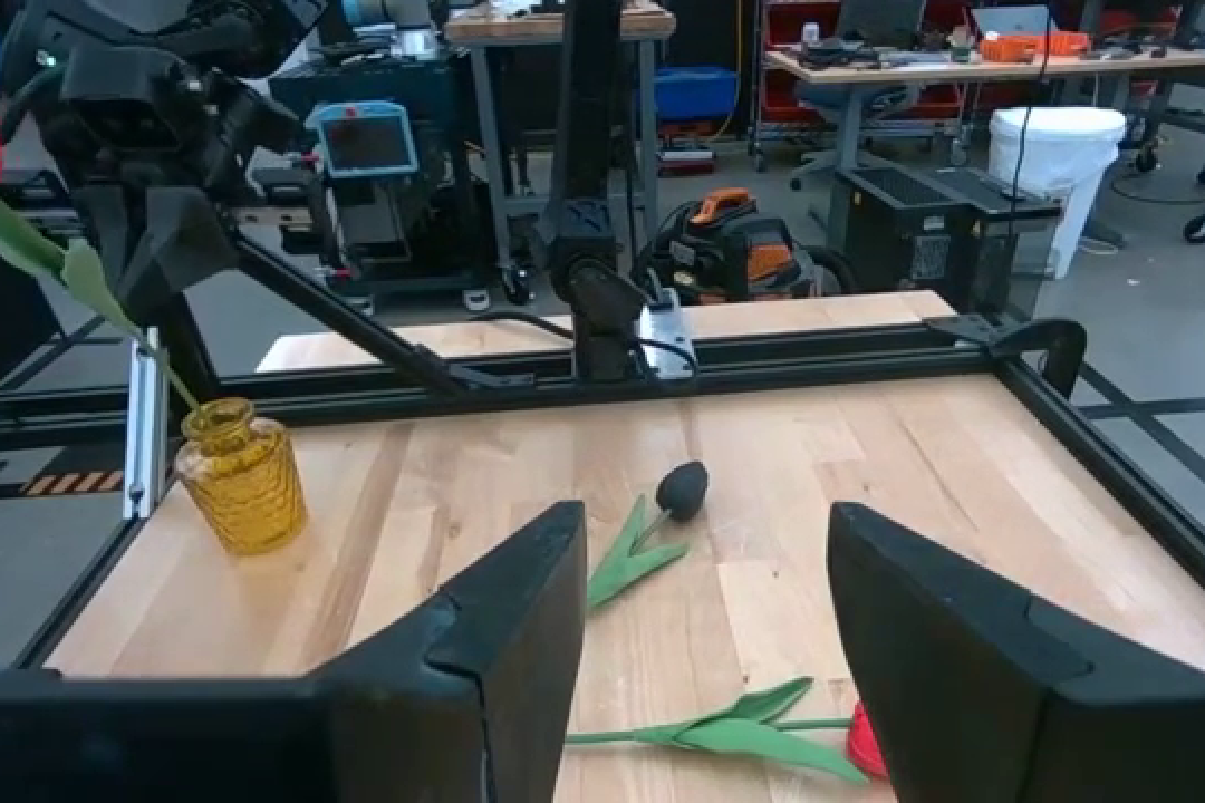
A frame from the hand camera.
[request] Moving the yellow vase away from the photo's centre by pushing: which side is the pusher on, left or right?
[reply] Right
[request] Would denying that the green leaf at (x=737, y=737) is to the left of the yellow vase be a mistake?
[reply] No
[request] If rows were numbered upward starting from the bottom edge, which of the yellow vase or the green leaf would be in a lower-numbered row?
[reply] The green leaf
